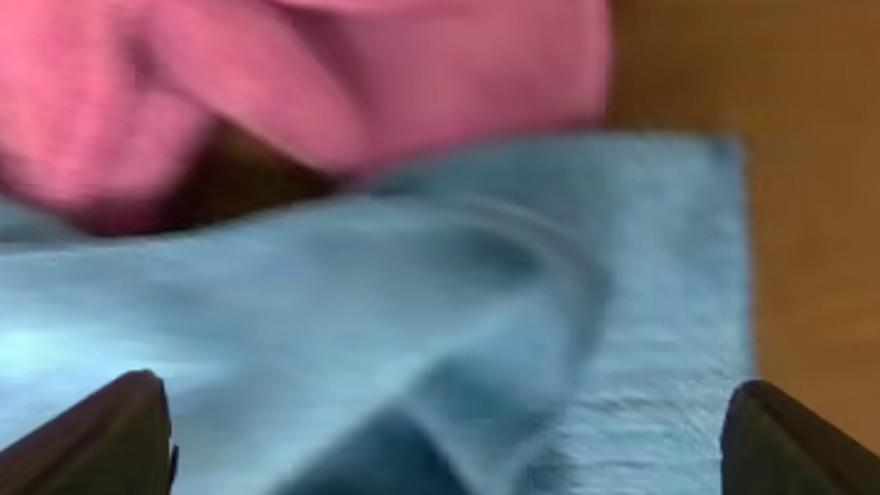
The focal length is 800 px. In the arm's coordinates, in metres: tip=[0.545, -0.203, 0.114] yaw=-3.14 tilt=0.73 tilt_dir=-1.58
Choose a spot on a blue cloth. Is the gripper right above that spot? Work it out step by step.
Blue cloth: pixel (444, 346)
Where the gripper would land: (440, 422)
Offset right in the picture: about 0.001 m
Offset up in the picture: about 0.017 m
Picture right, in the arm's axes = (cos(yaw), sin(yaw)) = (cos(-3.14), sin(-3.14)) = (-1.000, -0.002)
Picture up, in the arm's axes = (-sin(yaw), cos(yaw)) = (0.002, -1.000)
Move = offset right * picture right + offset up * picture up = 0.001 * (-1.000, -0.002) + 0.017 * (0.002, -1.000) = (-0.001, -0.017) m
New position = tip + move = (0.545, -0.203) + (-0.001, -0.017) = (0.544, -0.220) m
Distance to move = sqrt((-0.001)^2 + (-0.017)^2) = 0.017 m
Lined up (within 0.02 m)? 0.017 < 0.02, so yes
